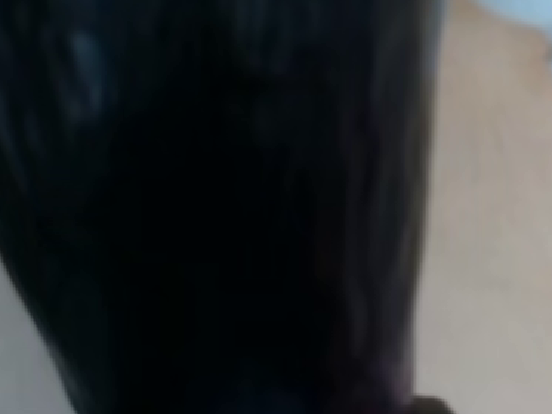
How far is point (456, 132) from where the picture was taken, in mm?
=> Close to 277 millimetres.
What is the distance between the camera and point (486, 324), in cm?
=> The depth is 28.5 centimetres.
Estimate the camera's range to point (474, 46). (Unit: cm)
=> Point (474, 46) sits about 27.2 centimetres away.
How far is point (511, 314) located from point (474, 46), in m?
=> They're about 0.085 metres apart.
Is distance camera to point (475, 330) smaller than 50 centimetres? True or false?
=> True
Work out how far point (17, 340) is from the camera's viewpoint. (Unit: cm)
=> I'd say 29.3 centimetres.
